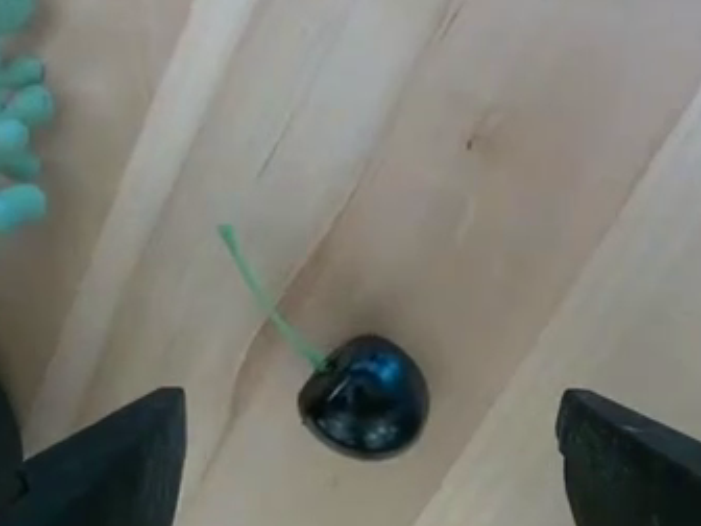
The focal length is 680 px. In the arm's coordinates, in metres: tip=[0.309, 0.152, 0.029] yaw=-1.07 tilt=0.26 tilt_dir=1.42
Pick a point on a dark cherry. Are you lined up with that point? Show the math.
Dark cherry: pixel (364, 395)
Where the gripper would land: (387, 392)
Error right in the image ≈ -0.004 m
Error up in the image ≈ -0.001 m
Image right, in the arm's axes = (cos(yaw), sin(yaw)) = (cos(-1.07), sin(-1.07)) = (0.480, -0.877)
Image up, in the arm's axes = (-sin(yaw), cos(yaw)) = (0.877, 0.480)
Move = error right · image right + error up · image up = -0.004 · (0.480, -0.877) + (-0.001) · (0.877, 0.480) = (-0.003, 0.003) m
Goal = tip + move = (0.309, 0.152) + (-0.003, 0.003) = (0.306, 0.155) m
Length of the move = √((-0.003)² + 0.003²) = 0.004 m
Lined up (within 0.02 m)? 0.004 < 0.02, so yes
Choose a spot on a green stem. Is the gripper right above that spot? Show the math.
Green stem: pixel (303, 349)
Where the gripper would land: (387, 392)
Error right in the image ≈ -0.020 m
Error up in the image ≈ 0.004 m
Image right, in the arm's axes = (cos(yaw), sin(yaw)) = (cos(-1.07), sin(-1.07)) = (0.480, -0.877)
Image up, in the arm's axes = (-sin(yaw), cos(yaw)) = (0.877, 0.480)
Move = error right · image right + error up · image up = -0.020 · (0.480, -0.877) + 0.004 · (0.877, 0.480) = (-0.006, 0.019) m
Goal = tip + move = (0.309, 0.152) + (-0.006, 0.019) = (0.303, 0.171) m
Length of the move = √((-0.006)² + 0.019²) = 0.01992 m
Lined up (within 0.02 m)? 0.01992 < 0.02, so yes
